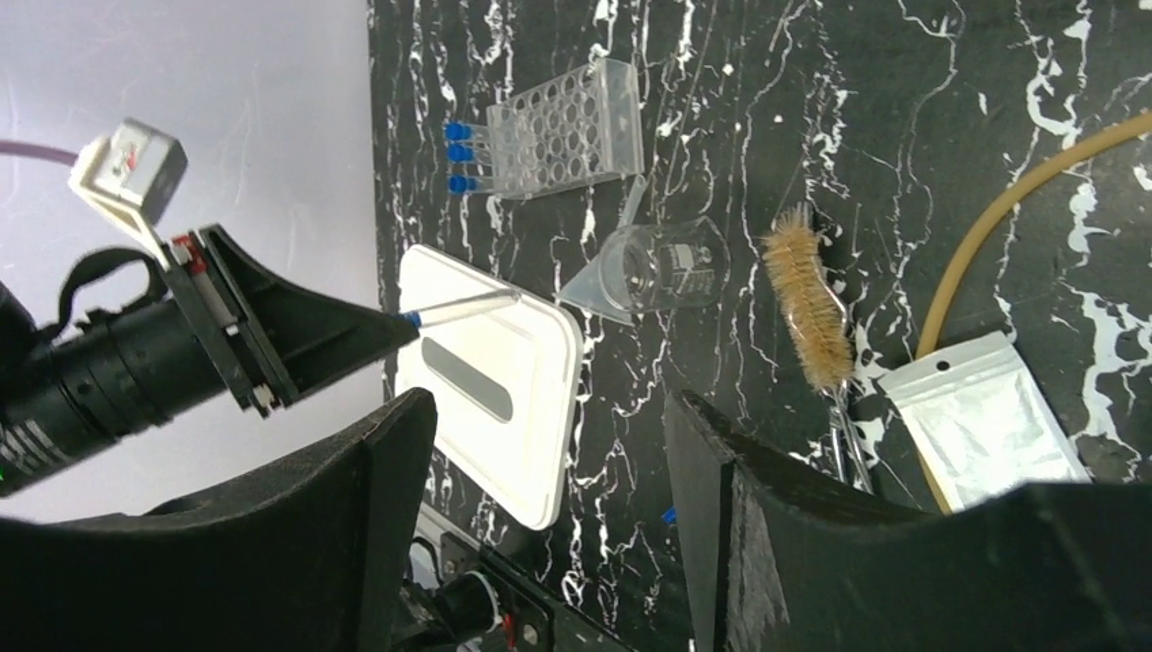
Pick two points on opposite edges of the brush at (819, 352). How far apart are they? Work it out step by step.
True size ≈ 2.5 cm
Edge pixels: (801, 359), (848, 343)
Apparent size = √((848 − 801)² + (359 − 343)²) = 50 px
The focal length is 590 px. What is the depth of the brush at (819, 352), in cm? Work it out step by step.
Depth = focal length × true size / apparent size = 590 × 2.5 / 50 = 29.5 cm
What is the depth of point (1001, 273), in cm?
27.0
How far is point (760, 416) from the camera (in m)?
0.373
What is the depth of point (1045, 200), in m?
0.256
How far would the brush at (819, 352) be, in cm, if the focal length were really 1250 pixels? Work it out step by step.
Depth = focal length × true size / apparent size = 1250 × 2.5 / 50 = 62.5 cm
